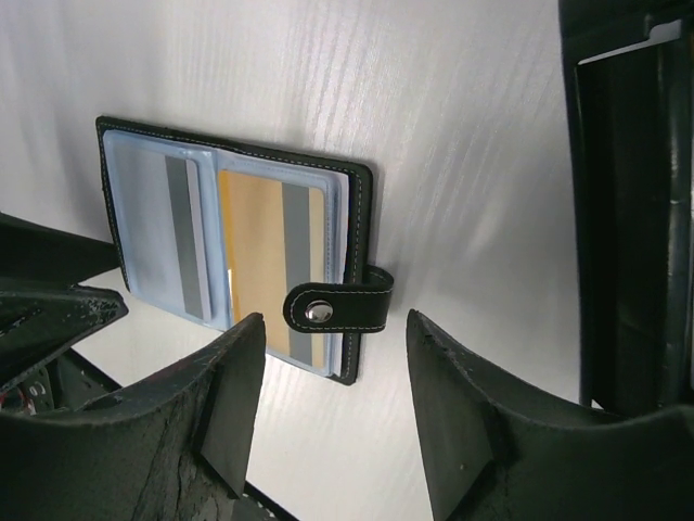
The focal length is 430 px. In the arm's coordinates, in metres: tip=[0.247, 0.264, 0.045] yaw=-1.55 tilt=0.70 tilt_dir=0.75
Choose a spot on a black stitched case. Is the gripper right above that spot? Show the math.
Black stitched case: at (341, 306)
Spot straight below the gripper: (343, 315)
Error right in the image ~ -0.002 m
Error up in the image ~ 0.003 m
Image right, in the arm's axes = (cos(yaw), sin(yaw)) = (cos(-1.55), sin(-1.55)) = (0.021, -1.000)
Image up, in the arm's axes = (-sin(yaw), cos(yaw)) = (1.000, 0.021)
Move = error right * image right + error up * image up = -0.002 * (0.021, -1.000) + 0.003 * (1.000, 0.021) = (0.003, 0.002) m
New position = tip + move = (0.247, 0.264) + (0.003, 0.002) = (0.250, 0.266) m
Distance to move = sqrt(0.003**2 + 0.002**2) = 0.004 m
Lined up (within 0.02 m)? 0.004 < 0.02, so yes
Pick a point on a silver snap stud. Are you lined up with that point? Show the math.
Silver snap stud: at (319, 312)
Spot straight below the gripper: (343, 315)
Error right in the image ~ -0.007 m
Error up in the image ~ 0.002 m
Image right, in the arm's axes = (cos(yaw), sin(yaw)) = (cos(-1.55), sin(-1.55)) = (0.021, -1.000)
Image up, in the arm's axes = (-sin(yaw), cos(yaw)) = (1.000, 0.021)
Move = error right * image right + error up * image up = -0.007 * (0.021, -1.000) + 0.002 * (1.000, 0.021) = (0.002, 0.007) m
New position = tip + move = (0.247, 0.264) + (0.002, 0.007) = (0.249, 0.271) m
Distance to move = sqrt(0.002**2 + 0.007**2) = 0.007 m
Lined up (within 0.02 m)? 0.007 < 0.02, so yes
